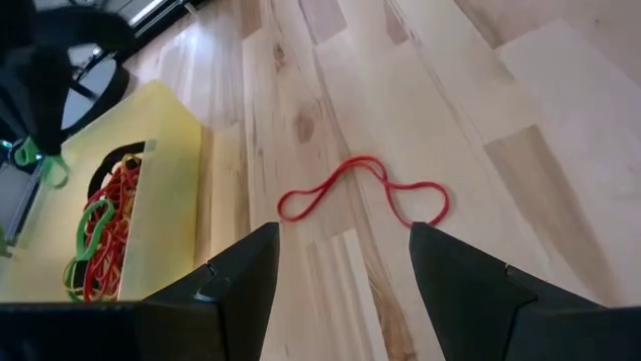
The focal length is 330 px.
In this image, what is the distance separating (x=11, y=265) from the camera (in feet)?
1.018

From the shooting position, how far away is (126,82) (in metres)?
0.560

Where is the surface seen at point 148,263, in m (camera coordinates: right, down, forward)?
(-0.123, 0.059, 0.232)

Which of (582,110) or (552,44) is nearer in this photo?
(582,110)

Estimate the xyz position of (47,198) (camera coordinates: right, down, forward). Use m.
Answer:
(-0.304, 0.020, 0.362)

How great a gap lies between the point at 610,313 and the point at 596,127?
0.572ft

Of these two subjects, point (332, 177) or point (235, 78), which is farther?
point (235, 78)

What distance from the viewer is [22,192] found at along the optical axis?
1.727 ft

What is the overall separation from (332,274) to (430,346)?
2.76 inches

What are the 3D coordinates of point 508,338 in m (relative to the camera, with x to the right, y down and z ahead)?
(0.035, 0.030, 0.061)

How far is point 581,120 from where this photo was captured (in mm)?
176

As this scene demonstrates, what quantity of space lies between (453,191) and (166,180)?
230 mm

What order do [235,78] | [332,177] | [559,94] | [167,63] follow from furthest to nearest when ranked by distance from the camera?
[167,63] > [235,78] > [332,177] > [559,94]

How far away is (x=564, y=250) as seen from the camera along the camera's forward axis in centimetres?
15.3

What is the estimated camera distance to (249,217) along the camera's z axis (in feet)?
0.883

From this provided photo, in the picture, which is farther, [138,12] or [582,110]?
[138,12]

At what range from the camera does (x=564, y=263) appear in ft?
0.495

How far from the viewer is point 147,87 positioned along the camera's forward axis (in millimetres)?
333

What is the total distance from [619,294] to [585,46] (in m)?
0.145

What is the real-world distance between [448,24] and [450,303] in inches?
9.62

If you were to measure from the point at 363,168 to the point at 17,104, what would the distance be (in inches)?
10.60

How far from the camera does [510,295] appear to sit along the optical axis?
6.1 cm

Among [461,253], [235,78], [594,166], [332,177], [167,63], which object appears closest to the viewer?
[461,253]
